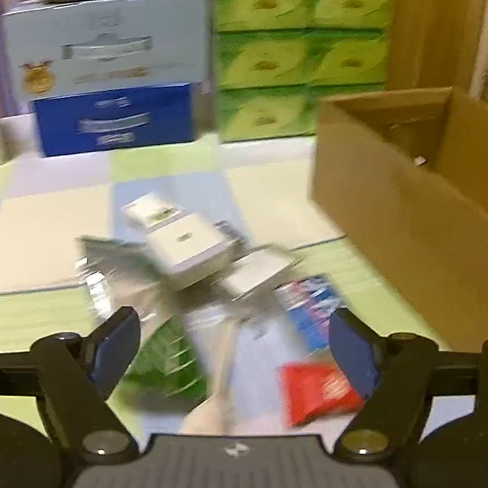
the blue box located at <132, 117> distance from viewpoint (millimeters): 598
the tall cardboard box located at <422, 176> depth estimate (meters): 0.327
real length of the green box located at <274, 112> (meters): 0.135
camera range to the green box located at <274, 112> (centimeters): 63.0
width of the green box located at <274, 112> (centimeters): 7.6
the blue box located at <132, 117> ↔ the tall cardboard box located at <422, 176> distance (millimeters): 411
